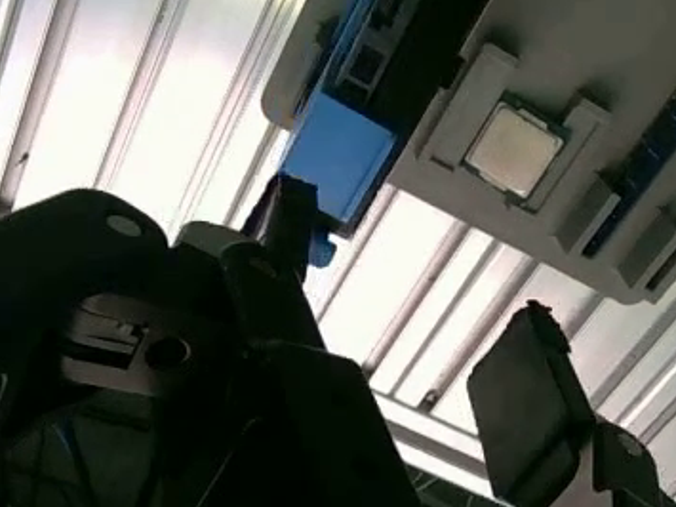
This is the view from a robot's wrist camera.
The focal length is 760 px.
range to pixel (638, 271): 13 in
range to pixel (320, 315): 15 in
range to pixel (345, 481): 3 in
range to pixel (343, 69): 7 in
range to pixel (604, 460): 4 in
range to pixel (490, 98): 13 in
distance camera to pixel (515, 132): 13 in
